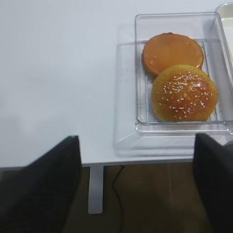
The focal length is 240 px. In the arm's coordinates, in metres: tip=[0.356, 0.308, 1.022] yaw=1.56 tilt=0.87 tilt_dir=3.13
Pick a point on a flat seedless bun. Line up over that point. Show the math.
Flat seedless bun: pixel (172, 53)
Spot straight below the gripper: (133, 226)
Offset right in the picture ≈ 0.062 m
Offset up in the picture ≈ 0.218 m
Picture right, in the arm's axes = (cos(yaw), sin(yaw)) = (cos(1.56), sin(1.56)) = (0.011, 1.000)
Picture up, in the arm's axes = (-sin(yaw), cos(yaw)) = (-1.000, 0.011)
Move = offset right · picture right + offset up · picture up = 0.062 · (0.011, 1.000) + 0.218 · (-1.000, 0.011) = (-0.217, 0.064) m
Goal = tip + move = (0.356, 0.308) + (-0.217, 0.064) = (0.139, 0.372) m
Distance to move = √((-0.217)² + 0.064²) = 0.226 m
Lined up before moving (within 0.02 m)? 0.226 ≥ 0.02, so no
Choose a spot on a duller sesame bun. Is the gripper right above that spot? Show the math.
Duller sesame bun: pixel (184, 93)
Spot straight below the gripper: (133, 226)
Offset right in the picture ≈ 0.064 m
Offset up in the picture ≈ 0.122 m
Picture right, in the arm's axes = (cos(yaw), sin(yaw)) = (cos(1.56), sin(1.56)) = (0.011, 1.000)
Picture up, in the arm's axes = (-sin(yaw), cos(yaw)) = (-1.000, 0.011)
Move = offset right · picture right + offset up · picture up = 0.064 · (0.011, 1.000) + 0.122 · (-1.000, 0.011) = (-0.121, 0.065) m
Goal = tip + move = (0.356, 0.308) + (-0.121, 0.065) = (0.235, 0.373) m
Distance to move = √((-0.121)² + 0.065²) = 0.137 m
Lined up (within 0.02 m)? 0.137 ≥ 0.02, so no
